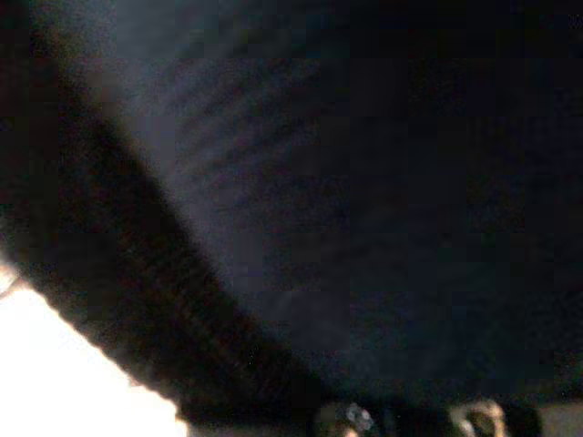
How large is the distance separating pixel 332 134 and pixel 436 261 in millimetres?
30

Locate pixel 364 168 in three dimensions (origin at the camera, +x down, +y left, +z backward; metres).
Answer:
(-0.008, -0.013, -0.065)

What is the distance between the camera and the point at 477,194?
6.3 centimetres

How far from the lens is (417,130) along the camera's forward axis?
0.200 ft

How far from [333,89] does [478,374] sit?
6.3 centimetres

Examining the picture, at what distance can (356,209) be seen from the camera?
6.7cm

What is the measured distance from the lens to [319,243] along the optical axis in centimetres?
7.2

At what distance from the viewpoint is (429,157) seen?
62mm

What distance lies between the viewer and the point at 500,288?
66mm

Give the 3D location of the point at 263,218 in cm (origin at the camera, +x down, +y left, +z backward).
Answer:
(0.1, 0.6, -7.4)

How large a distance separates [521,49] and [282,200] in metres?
0.046

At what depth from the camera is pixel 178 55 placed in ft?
0.236

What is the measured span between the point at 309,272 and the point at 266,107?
0.110ft

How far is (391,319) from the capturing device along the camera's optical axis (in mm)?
74

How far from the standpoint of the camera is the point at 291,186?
69mm

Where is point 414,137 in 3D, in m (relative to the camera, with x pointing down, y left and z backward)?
(-0.013, -0.020, -0.061)

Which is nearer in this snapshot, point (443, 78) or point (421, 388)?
point (443, 78)

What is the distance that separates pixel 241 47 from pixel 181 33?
0.011 m

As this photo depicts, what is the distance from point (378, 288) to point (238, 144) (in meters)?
0.039

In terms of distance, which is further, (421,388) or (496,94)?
(421,388)
